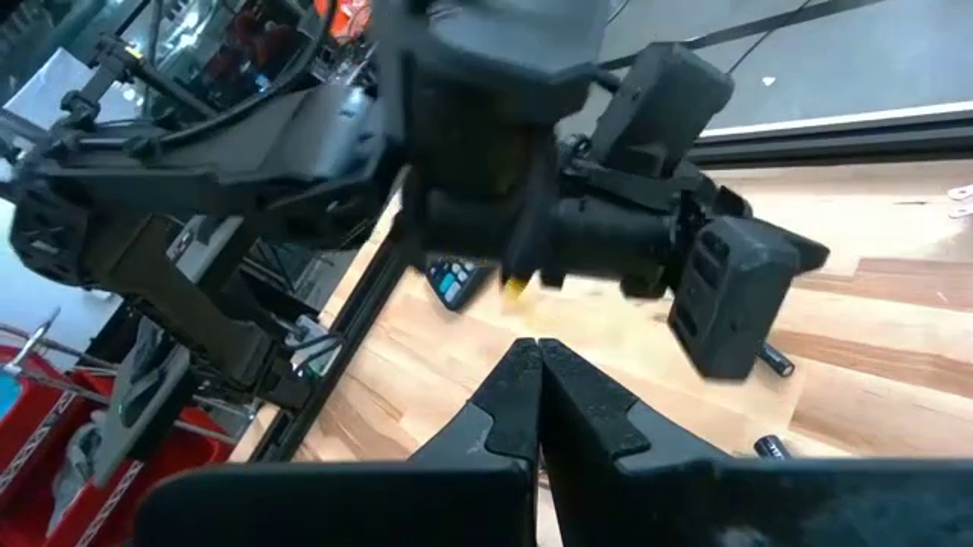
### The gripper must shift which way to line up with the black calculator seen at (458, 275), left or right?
left

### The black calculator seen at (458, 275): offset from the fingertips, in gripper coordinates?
5.3 centimeters to the left; 14.0 centimeters down; 42.0 centimeters forward

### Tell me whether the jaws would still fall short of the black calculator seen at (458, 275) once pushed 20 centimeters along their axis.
yes

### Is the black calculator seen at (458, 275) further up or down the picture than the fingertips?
up

